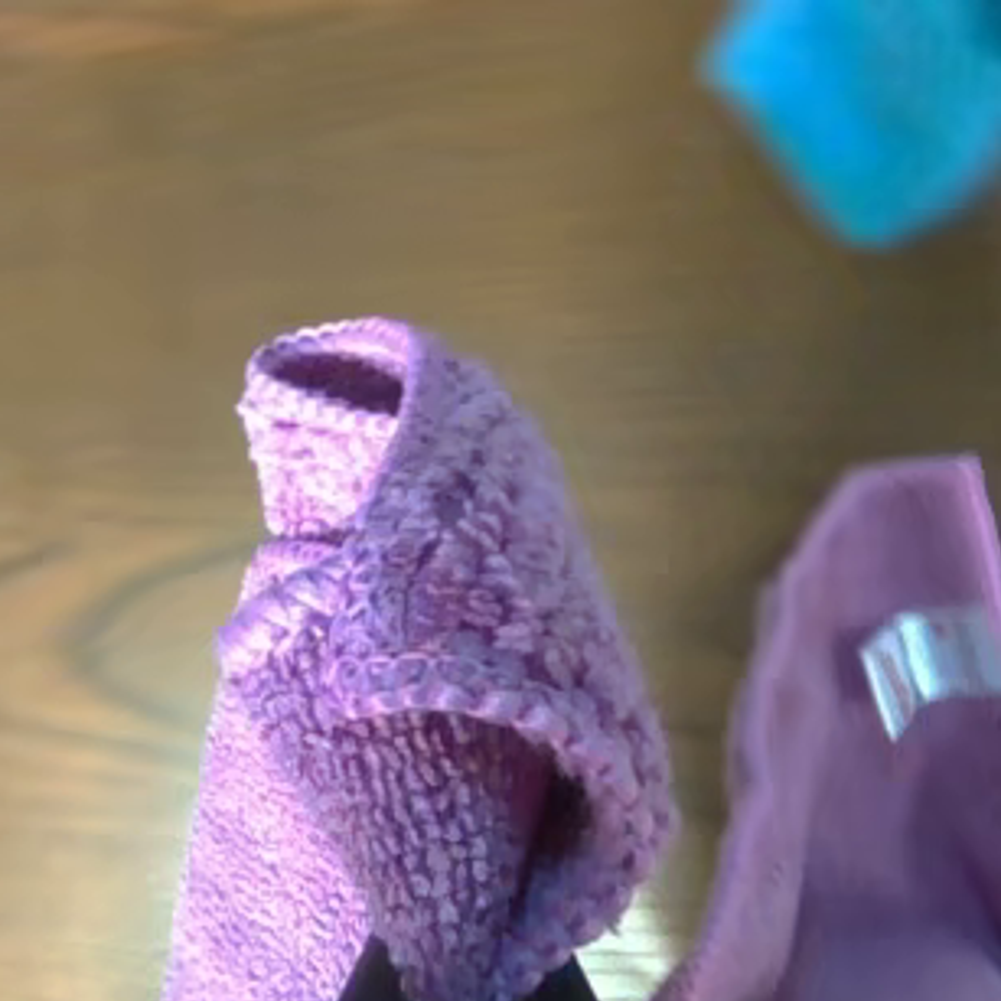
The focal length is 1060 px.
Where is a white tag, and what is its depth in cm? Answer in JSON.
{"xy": [934, 650], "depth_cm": 31.2}
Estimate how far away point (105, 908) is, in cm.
40.3
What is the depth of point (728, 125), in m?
0.329
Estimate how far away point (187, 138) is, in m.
0.379
